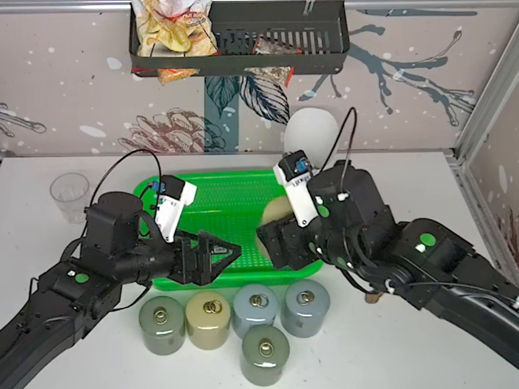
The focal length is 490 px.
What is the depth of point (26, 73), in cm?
110.7
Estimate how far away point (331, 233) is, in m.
0.554
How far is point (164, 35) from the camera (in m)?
0.872
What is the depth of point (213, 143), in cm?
126.4
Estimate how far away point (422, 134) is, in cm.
122.7
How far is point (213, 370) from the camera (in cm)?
89.3
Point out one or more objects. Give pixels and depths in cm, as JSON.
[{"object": "dark green tea canister", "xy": [162, 318], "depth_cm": 84.7}, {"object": "Chuba cassava chips bag", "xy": [175, 17], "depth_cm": 88.0}, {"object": "snack packet in basket", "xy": [262, 46], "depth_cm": 92.5}]
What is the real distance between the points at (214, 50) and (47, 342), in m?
0.594
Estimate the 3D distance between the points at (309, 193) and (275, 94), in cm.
67.0
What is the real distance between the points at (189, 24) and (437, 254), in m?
0.593
